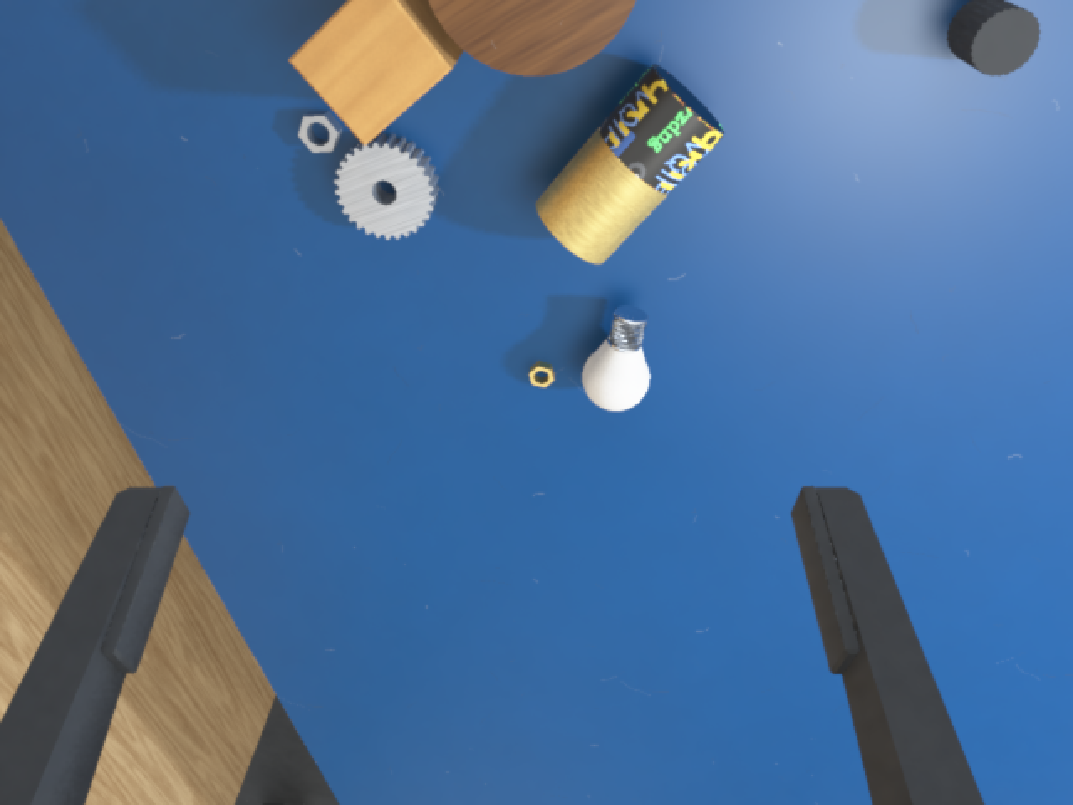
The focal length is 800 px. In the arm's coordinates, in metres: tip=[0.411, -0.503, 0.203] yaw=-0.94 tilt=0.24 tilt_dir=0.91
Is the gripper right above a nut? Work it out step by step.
Nut: at (316, 141)
Spot straight below the gripper: (551, 134)
Offset right in the image ≈ -0.086 m
Offset up in the image ≈ -0.004 m
Image right, in the arm's axes = (cos(yaw), sin(yaw)) = (cos(-0.94), sin(-0.94)) = (0.590, -0.808)
Image up, in the arm's axes = (-sin(yaw), cos(yaw)) = (0.808, 0.590)
Move = offset right · image right + offset up · image up = -0.086 · (0.590, -0.808) + (-0.004) · (0.808, 0.590) = (-0.054, 0.067) m
Goal = tip + move = (0.411, -0.503) + (-0.054, 0.067) = (0.357, -0.436) m
Distance to move = √((-0.054)² + 0.067²) = 0.086 m
Lined up (within 0.02 m)? 0.086 ≥ 0.02, so no
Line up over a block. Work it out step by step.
Block: at (376, 61)
Spot straight below the gripper: (551, 134)
Offset right in the image ≈ -0.048 m
Offset up in the image ≈ 0.034 m
Image right, in the arm's axes = (cos(yaw), sin(yaw)) = (cos(-0.94), sin(-0.94)) = (0.590, -0.808)
Image up, in the arm's axes = (-sin(yaw), cos(yaw)) = (0.808, 0.590)
Move = offset right · image right + offset up · image up = -0.048 · (0.590, -0.808) + 0.034 · (0.808, 0.590) = (-0.001, 0.059) m
Goal = tip + move = (0.411, -0.503) + (-0.001, 0.059) = (0.410, -0.444) m
Distance to move = √((-0.001)² + 0.059²) = 0.059 m
Lined up already (within 0.02 m)? 0.059 ≥ 0.02, so no
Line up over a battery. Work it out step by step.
Battery: at (627, 166)
Spot straight below the gripper: (551, 134)
Offset right in the image ≈ 0.027 m
Offset up in the image ≈ -0.001 m
Image right, in the arm's axes = (cos(yaw), sin(yaw)) = (cos(-0.94), sin(-0.94)) = (0.590, -0.808)
Image up, in the arm's axes = (-sin(yaw), cos(yaw)) = (0.808, 0.590)
Move = offset right · image right + offset up · image up = 0.027 · (0.590, -0.808) + (-0.001) · (0.808, 0.590) = (0.015, -0.022) m
Goal = tip + move = (0.411, -0.503) + (0.015, -0.022) = (0.426, -0.525) m
Distance to move = √(0.015² + (-0.022)²) = 0.027 m
Lined up already (within 0.02 m)? 0.027 ≥ 0.02, so no
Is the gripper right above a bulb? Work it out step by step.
Bulb: at (619, 363)
Spot straight below the gripper: (551, 134)
Offset right in the image ≈ 0.029 m
Offset up in the image ≈ -0.083 m
Image right, in the arm's axes = (cos(yaw), sin(yaw)) = (cos(-0.94), sin(-0.94)) = (0.590, -0.808)
Image up, in the arm's axes = (-sin(yaw), cos(yaw)) = (0.808, 0.590)
Move = offset right · image right + offset up · image up = 0.029 · (0.590, -0.808) + (-0.083) · (0.808, 0.590) = (-0.050, -0.072) m
Goal = tip + move = (0.411, -0.503) + (-0.050, -0.072) = (0.361, -0.575) m
Distance to move = √((-0.050)² + (-0.072)²) = 0.088 m
Lined up (within 0.02 m)? 0.088 ≥ 0.02, so no
